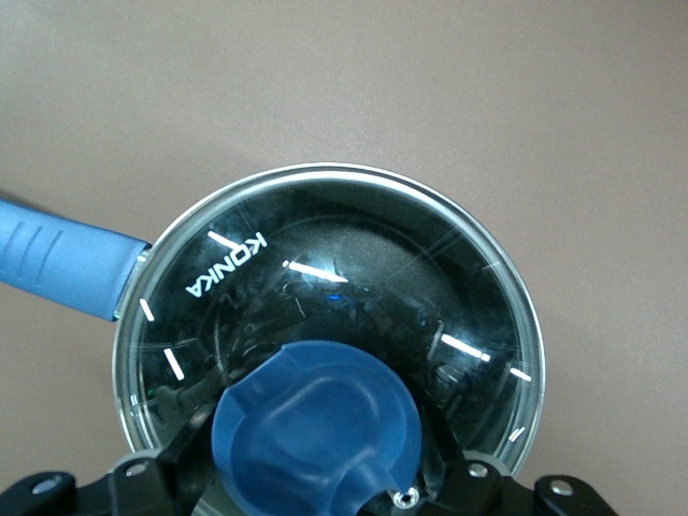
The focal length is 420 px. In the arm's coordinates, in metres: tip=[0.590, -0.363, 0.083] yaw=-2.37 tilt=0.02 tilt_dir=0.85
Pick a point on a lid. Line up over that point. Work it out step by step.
Lid: pixel (355, 257)
Where the gripper would land: (321, 420)
Error right in the image: about 0.015 m
Error up in the image: about 0.064 m
Image right, in the arm's axes = (cos(yaw), sin(yaw)) = (cos(-2.37), sin(-2.37)) = (-0.717, -0.697)
Image up, in the arm's axes = (-sin(yaw), cos(yaw)) = (0.697, -0.717)
Move = error right * image right + error up * image up = 0.015 * (-0.717, -0.697) + 0.064 * (0.697, -0.717) = (0.034, -0.056) m
Goal = tip + move = (0.590, -0.363) + (0.034, -0.056) = (0.624, -0.419) m
Distance to move = sqrt(0.034^2 + (-0.056)^2) = 0.066 m
Already lined up (within 0.02 m)? 0.066 >= 0.02, so no
